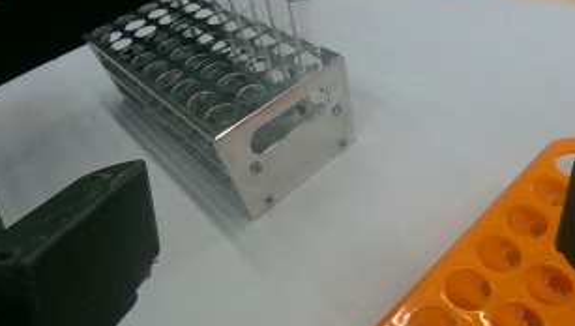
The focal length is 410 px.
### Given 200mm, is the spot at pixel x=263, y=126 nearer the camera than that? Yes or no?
No.

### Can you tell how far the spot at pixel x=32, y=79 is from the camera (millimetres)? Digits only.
523

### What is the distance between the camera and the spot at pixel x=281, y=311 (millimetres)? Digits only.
227

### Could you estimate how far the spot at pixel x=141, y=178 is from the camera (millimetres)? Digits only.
86

